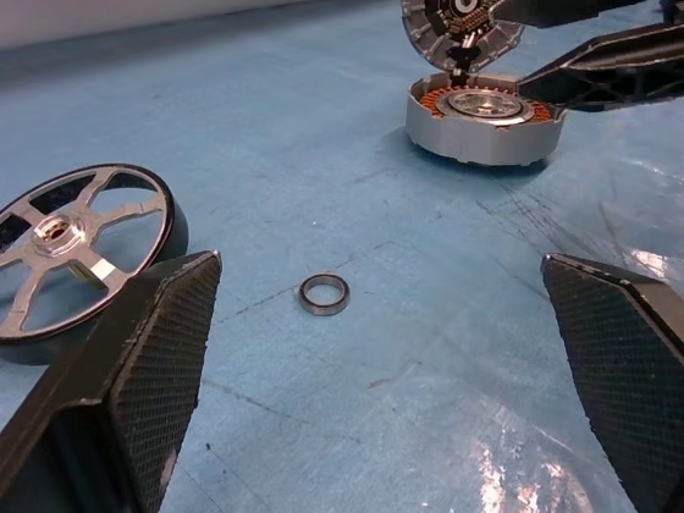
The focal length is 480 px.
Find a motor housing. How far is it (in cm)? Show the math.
Pixel: (483, 123)
Edges: (407, 112), (560, 133)
Size in pixels = sqrt((560 - 407)^2 + (133 - 112)^2) = 154 px
Physical size: about 8.8 cm
Depth = focal length * physical size / size in pixels = 480 * 8.8 / 154 = 27.4 cm
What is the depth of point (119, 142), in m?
0.305
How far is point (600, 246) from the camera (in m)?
0.227
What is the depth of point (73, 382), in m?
0.062
